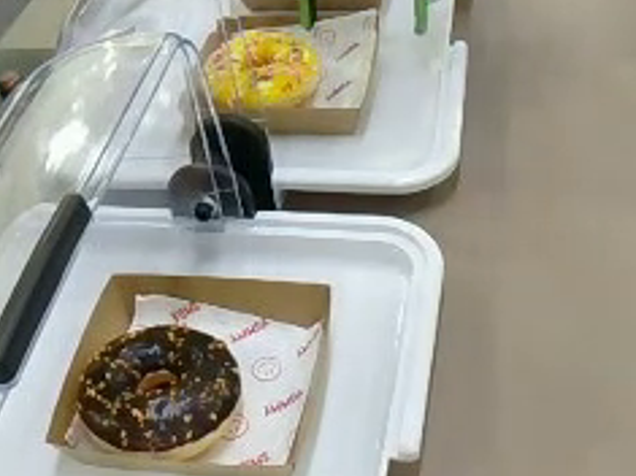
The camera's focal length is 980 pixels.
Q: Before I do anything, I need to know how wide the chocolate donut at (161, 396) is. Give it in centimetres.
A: 9.2 centimetres
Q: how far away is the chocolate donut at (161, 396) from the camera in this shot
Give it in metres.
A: 0.545 metres
